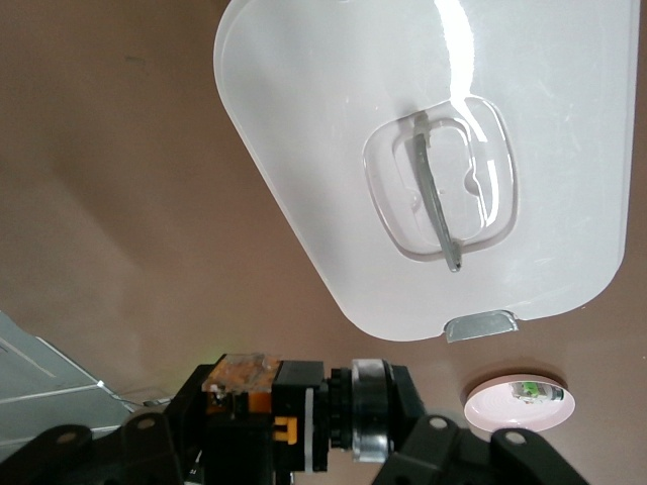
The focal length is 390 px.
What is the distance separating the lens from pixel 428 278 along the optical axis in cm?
33.4

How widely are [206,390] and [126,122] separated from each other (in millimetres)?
395

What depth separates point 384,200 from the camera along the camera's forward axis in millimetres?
291

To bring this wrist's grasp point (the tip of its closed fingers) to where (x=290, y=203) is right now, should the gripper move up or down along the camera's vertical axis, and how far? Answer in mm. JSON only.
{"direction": "up", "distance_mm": 95}

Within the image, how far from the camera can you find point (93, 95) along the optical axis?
415 millimetres

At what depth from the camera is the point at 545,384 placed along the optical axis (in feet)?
2.10

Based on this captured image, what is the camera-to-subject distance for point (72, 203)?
511 mm

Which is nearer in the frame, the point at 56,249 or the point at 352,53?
the point at 352,53

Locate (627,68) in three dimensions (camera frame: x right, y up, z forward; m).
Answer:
(0.167, 0.099, 0.216)

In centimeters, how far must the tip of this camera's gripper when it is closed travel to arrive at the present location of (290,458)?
4.0

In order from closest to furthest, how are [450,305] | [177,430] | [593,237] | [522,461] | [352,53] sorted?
[522,461] → [177,430] → [352,53] → [593,237] → [450,305]

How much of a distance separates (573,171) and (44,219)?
2.025ft

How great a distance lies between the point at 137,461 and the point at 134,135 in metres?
0.43

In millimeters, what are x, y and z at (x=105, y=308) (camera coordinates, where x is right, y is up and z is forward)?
(-368, -103, 648)

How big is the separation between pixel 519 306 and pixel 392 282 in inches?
4.53

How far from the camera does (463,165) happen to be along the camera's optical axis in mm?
266

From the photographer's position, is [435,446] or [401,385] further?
[401,385]

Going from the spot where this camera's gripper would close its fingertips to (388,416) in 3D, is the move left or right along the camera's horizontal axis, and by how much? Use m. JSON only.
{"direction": "right", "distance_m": 0.030}

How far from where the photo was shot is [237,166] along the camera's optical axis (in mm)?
454

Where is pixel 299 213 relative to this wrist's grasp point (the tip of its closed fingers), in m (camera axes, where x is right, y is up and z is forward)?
(-0.011, 0.088, 0.141)

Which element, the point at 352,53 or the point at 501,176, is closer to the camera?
the point at 352,53

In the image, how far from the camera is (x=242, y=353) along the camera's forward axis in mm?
693

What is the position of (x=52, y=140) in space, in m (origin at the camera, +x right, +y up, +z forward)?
(-0.321, 0.124, 0.454)

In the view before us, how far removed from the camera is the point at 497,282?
1.081 feet

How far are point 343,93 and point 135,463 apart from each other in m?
0.22

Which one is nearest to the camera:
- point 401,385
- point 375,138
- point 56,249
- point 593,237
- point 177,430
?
point 177,430

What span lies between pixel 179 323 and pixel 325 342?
245 millimetres
